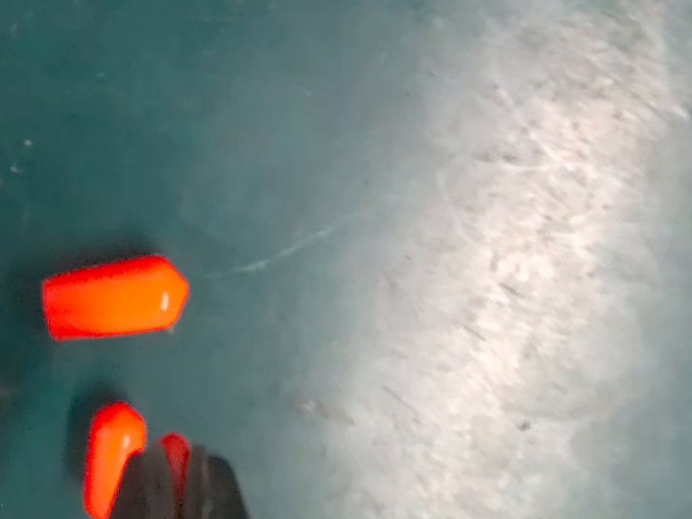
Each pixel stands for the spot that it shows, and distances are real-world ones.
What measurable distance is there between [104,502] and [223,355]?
3.1 cm

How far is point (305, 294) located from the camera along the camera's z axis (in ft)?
0.447

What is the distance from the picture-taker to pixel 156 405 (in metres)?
0.132

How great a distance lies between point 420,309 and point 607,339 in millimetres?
38

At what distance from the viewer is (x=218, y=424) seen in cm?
13.7

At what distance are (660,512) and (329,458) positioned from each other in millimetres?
68

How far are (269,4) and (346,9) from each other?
14mm

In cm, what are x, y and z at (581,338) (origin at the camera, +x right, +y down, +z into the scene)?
(4.3, 1.2, 15.5)

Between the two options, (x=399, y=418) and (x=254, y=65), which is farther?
(x=399, y=418)

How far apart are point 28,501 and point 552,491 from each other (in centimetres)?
10.1

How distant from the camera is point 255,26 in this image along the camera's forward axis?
0.402 feet

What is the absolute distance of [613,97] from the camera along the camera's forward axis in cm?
14.6

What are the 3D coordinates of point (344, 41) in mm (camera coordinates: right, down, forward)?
(0, -38, 128)

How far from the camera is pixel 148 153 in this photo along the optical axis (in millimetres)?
122

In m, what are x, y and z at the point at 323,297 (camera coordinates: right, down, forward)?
(-0.005, 0.006, 0.137)

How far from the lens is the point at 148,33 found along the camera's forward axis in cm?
11.7

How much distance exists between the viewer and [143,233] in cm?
12.5

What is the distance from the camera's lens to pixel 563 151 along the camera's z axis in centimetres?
14.5

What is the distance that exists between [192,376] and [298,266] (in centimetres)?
2.7
